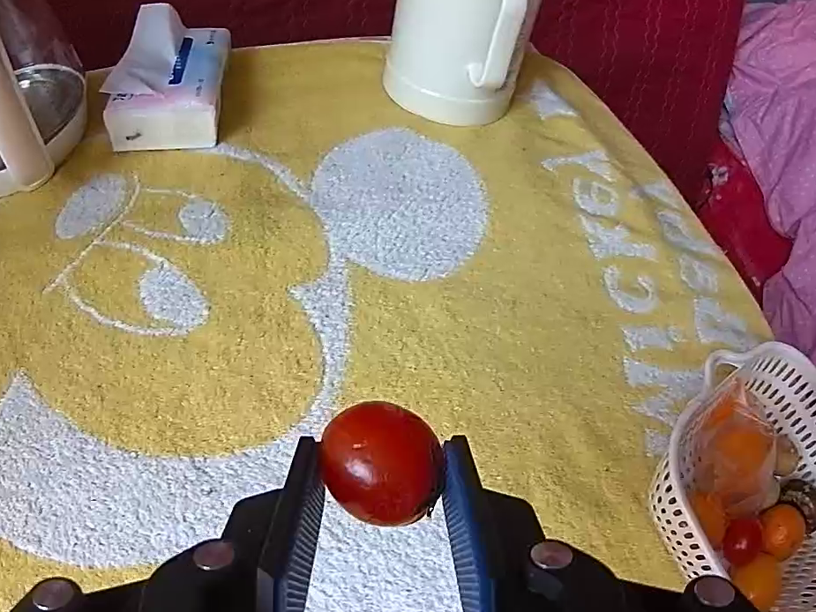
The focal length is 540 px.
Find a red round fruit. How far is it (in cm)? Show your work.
Pixel: (379, 458)
Edge pixels: (381, 401), (381, 526)
Apparent span = 526 - 401 = 125 px
Physical span ≈ 2.7 cm
Depth = focal length × physical span / apparent span = 540 × 2.7 / 125 = 11.7 cm
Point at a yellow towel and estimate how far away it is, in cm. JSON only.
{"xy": [56, 378], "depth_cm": 29.4}
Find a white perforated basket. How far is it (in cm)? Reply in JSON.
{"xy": [801, 391], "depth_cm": 28.4}
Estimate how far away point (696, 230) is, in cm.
44.6
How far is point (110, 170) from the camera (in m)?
0.394
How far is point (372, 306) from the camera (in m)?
0.350
